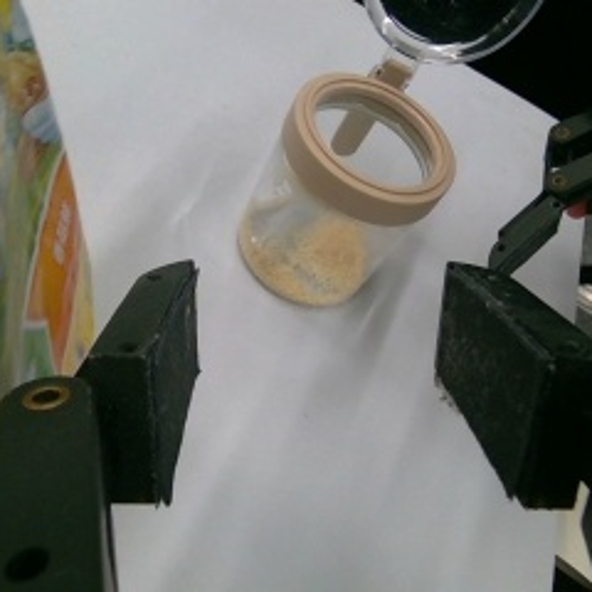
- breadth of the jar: 2.8 inches
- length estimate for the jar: 4.6 inches
